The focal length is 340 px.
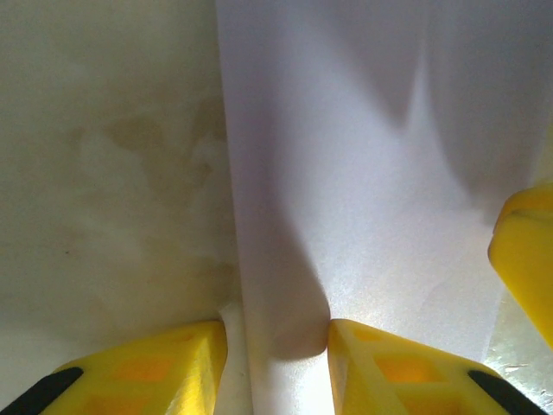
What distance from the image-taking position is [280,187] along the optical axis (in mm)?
80

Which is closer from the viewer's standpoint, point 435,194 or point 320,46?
point 320,46

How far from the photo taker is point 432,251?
0.336 ft

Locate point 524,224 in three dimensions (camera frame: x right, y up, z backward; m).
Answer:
(0.060, -0.003, -0.080)

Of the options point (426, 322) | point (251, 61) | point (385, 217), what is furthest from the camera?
point (426, 322)

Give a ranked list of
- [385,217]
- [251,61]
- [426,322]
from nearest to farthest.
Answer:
[251,61]
[385,217]
[426,322]

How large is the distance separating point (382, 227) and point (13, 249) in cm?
8.7

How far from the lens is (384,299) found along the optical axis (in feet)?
0.340

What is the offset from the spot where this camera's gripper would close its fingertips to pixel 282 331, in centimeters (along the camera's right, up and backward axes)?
(0.2, 0.0, -0.2)

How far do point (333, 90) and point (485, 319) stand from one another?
106 mm

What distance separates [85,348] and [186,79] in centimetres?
6.8

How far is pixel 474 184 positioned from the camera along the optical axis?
0.097 m

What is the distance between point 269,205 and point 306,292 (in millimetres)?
28

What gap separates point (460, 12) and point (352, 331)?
0.077 meters

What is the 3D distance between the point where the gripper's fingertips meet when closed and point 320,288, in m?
0.018

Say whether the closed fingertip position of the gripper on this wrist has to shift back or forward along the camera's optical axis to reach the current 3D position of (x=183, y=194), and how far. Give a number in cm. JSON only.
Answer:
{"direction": "back", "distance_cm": 2.0}

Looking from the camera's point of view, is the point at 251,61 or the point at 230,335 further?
the point at 230,335

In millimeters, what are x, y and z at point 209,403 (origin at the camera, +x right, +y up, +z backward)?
(-15, -47, -82)

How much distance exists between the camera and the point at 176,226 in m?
0.077

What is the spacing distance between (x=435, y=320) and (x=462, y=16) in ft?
0.301

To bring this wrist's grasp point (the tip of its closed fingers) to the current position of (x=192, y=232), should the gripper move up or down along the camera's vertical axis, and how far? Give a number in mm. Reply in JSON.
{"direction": "up", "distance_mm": 29}

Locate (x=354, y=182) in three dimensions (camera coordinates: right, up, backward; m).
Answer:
(0.021, 0.007, -0.085)

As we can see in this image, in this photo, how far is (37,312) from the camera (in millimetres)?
75

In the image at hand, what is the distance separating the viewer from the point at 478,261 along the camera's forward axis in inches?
4.34

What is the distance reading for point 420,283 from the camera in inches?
4.18

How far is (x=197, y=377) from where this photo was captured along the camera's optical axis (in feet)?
0.229
